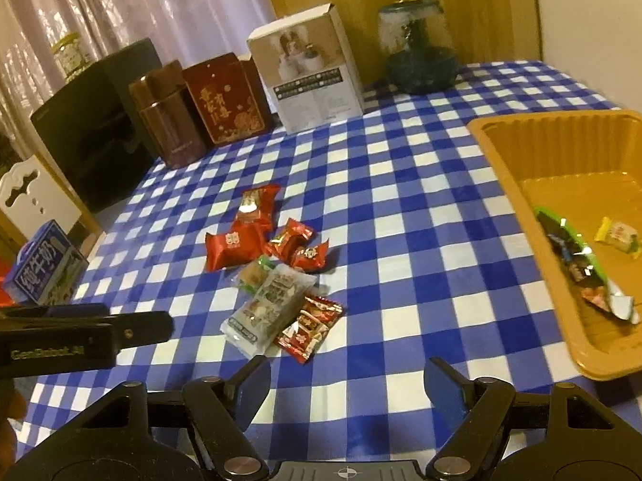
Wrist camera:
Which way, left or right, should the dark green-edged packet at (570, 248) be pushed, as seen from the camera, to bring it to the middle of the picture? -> left
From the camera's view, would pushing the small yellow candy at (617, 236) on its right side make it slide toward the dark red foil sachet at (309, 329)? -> yes
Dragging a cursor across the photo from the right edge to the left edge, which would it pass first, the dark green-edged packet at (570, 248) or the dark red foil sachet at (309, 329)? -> the dark green-edged packet
